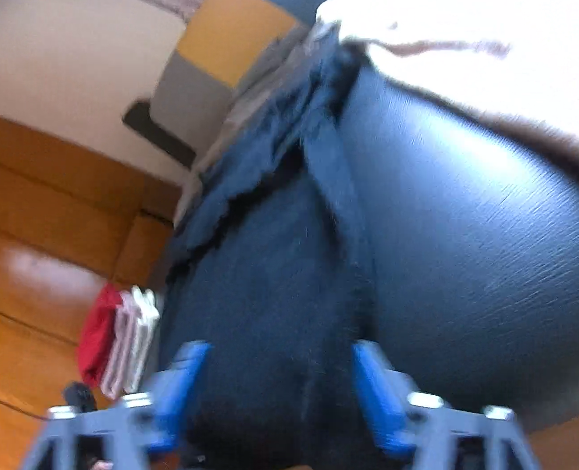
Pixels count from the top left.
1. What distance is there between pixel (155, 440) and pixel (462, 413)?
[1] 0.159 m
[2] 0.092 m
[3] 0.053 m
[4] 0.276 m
2
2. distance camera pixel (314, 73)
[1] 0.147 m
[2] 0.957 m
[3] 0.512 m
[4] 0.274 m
4
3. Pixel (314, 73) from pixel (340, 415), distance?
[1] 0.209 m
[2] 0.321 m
2
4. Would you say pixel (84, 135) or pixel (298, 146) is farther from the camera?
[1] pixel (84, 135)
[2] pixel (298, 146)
1
